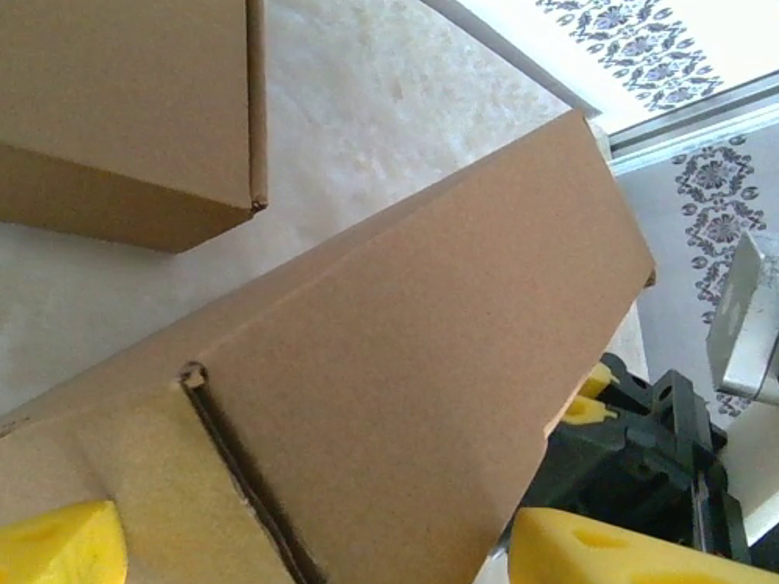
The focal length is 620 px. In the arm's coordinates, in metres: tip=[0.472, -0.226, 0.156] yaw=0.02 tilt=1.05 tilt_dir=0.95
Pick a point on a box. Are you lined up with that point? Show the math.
Box: pixel (317, 448)
Going straight down, the gripper lands at: (318, 536)
Offset right in the picture ~ -0.015 m
Offset up in the picture ~ 0.011 m
Picture right, in the arm's axes = (cos(yaw), sin(yaw)) = (cos(0.02), sin(0.02)) = (1.000, 0.020)
Picture up, in the arm's axes = (-sin(yaw), cos(yaw)) = (-0.020, 1.000)
Move = offset right * picture right + offset up * picture up = -0.015 * (1.000, 0.020) + 0.011 * (-0.020, 1.000) = (-0.015, 0.011) m
New position = tip + move = (0.472, -0.226) + (-0.015, 0.011) = (0.457, -0.215) m
Length of the move = sqrt((-0.015)**2 + 0.011**2) = 0.019 m
Lined up (within 0.02 m)? 0.019 < 0.02, so yes
